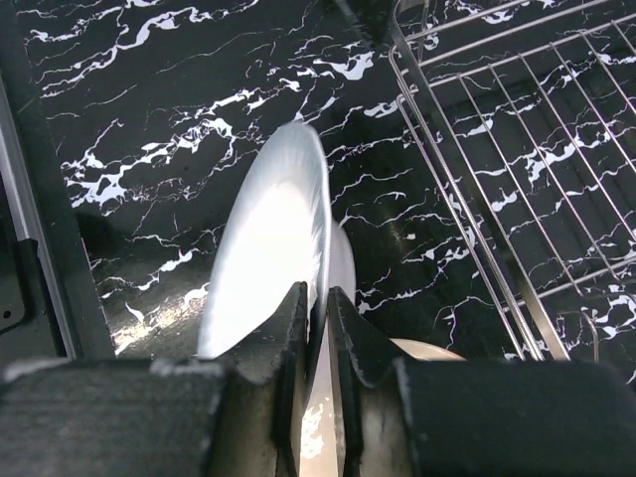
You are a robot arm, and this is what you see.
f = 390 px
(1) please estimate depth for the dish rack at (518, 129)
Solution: 13.6 inches
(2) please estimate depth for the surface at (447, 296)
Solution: 12.2 inches
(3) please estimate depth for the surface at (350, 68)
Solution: 14.5 inches
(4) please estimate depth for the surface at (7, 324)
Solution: 12.3 inches
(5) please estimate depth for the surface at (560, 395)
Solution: 1.2 inches
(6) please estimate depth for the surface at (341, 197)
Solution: 13.2 inches
